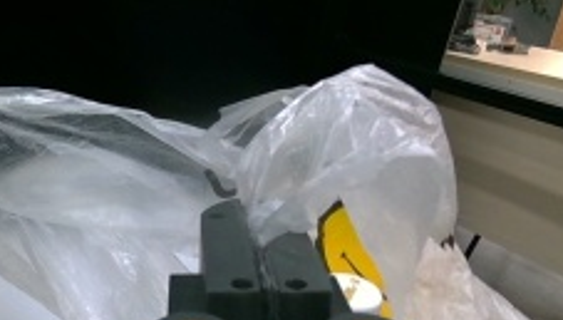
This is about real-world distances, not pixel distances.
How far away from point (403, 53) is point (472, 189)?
20.46 inches

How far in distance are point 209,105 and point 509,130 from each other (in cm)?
86.0

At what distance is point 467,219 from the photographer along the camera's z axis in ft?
5.849

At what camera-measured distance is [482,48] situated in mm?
1999

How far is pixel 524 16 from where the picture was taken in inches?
203.70

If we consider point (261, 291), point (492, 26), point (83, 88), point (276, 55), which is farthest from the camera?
point (492, 26)

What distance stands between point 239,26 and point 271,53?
14.5 cm

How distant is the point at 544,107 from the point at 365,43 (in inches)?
21.51

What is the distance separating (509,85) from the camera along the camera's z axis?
1.584 metres

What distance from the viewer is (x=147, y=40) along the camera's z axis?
4.663ft

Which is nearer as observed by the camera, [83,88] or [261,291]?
[261,291]

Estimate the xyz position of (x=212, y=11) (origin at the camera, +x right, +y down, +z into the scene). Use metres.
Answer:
(-0.195, -0.405, 1.505)

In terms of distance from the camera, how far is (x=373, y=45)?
1.580 m

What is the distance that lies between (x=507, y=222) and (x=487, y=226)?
0.065 meters

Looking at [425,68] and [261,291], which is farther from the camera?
[425,68]

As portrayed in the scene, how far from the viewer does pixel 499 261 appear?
83.72 inches

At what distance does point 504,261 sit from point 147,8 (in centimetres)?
158.6

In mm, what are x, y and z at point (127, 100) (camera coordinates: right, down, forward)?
(-419, -163, 1441)

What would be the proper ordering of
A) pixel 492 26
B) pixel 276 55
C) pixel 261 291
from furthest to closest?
pixel 492 26
pixel 276 55
pixel 261 291

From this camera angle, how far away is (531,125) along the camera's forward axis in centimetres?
161.2

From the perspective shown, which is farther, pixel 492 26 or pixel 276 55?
pixel 492 26

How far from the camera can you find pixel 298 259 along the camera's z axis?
3.64 inches

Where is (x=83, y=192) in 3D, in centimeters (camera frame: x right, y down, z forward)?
(-7.7, 1.2, 19.9)
